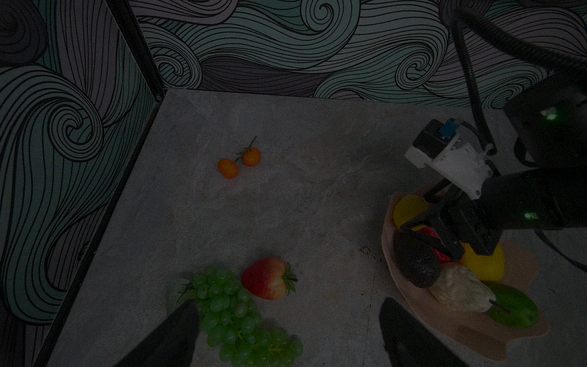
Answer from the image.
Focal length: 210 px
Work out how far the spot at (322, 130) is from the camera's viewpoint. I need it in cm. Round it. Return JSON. {"estimate_cm": 53}
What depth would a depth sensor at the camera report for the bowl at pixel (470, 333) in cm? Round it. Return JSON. {"estimate_cm": 29}
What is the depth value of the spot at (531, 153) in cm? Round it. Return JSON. {"estimate_cm": 18}
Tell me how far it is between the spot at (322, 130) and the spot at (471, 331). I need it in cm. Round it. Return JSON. {"estimate_cm": 45}
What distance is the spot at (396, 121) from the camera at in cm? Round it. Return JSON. {"estimate_cm": 58}
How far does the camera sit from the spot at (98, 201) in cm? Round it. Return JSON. {"estimate_cm": 41}
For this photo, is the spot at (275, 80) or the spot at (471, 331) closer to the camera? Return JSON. {"estimate": "spot at (471, 331)"}
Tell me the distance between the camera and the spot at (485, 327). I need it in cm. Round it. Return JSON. {"estimate_cm": 30}
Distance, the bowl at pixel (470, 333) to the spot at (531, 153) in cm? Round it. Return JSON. {"estimate_cm": 25}
